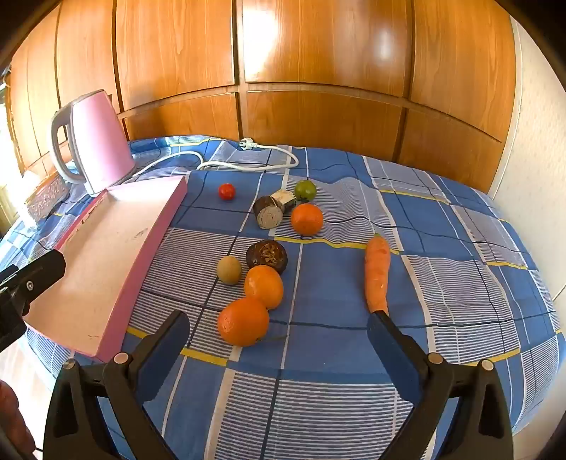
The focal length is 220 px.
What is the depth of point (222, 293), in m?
0.202
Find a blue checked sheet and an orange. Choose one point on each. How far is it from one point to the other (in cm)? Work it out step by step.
Blue checked sheet: at (313, 392), depth ~ 13.3 cm
Orange: at (242, 323), depth ~ 14.8 cm
Gap across the image ~ 7.3 cm
Depth gap = 14.8 - 13.3 = 1.5 cm
Straight-line distance = sqrt(gap across the image**2 + depth gap**2) = sqrt(7.3**2 + 1.5**2) = 7.5 cm
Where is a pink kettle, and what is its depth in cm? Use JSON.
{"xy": [107, 144], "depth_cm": 31.9}
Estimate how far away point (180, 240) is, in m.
0.257
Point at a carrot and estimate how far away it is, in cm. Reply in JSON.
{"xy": [378, 256], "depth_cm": 20.8}
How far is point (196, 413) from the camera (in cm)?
11.8
